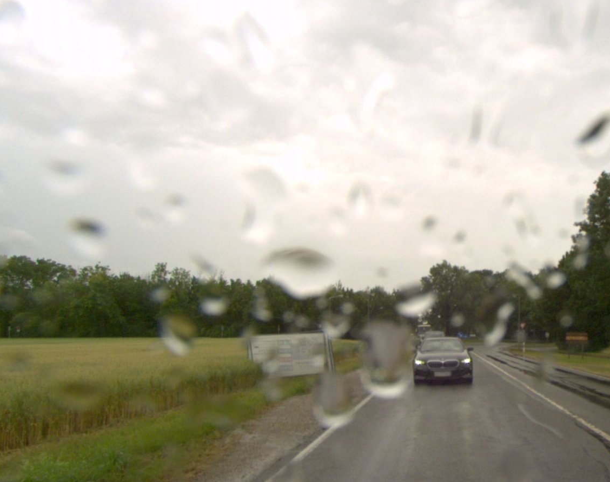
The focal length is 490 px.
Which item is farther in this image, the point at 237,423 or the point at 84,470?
the point at 237,423

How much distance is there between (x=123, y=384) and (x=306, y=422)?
462 cm

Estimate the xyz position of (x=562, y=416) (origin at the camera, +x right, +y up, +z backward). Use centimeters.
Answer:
(485, -324, -816)

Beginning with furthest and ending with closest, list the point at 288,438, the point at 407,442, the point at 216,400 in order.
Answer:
1. the point at 216,400
2. the point at 288,438
3. the point at 407,442

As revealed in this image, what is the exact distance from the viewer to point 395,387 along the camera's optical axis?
15062mm

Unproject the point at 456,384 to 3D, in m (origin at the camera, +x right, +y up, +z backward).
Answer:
(4.69, -4.40, -14.43)

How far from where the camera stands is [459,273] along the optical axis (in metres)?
71.2

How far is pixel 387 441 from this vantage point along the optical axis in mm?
7227

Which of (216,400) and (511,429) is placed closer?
(511,429)

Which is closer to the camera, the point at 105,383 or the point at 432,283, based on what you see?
the point at 105,383

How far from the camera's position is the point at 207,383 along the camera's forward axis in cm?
1523

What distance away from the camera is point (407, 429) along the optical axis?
811cm

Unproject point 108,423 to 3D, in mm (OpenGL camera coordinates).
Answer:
(-3963, -3833, -11124)

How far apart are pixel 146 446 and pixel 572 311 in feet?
138

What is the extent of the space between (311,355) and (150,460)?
14.2 m

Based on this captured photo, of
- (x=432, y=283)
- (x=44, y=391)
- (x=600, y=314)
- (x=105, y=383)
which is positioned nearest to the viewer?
(x=44, y=391)

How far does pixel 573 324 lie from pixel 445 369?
35812mm

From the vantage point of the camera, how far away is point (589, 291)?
3546 cm

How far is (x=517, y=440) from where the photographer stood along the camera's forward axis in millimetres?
6655

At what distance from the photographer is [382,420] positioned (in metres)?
8.96

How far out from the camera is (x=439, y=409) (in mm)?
10027

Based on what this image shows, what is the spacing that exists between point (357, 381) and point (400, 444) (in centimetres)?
1269

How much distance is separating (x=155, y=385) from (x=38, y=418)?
3653 mm
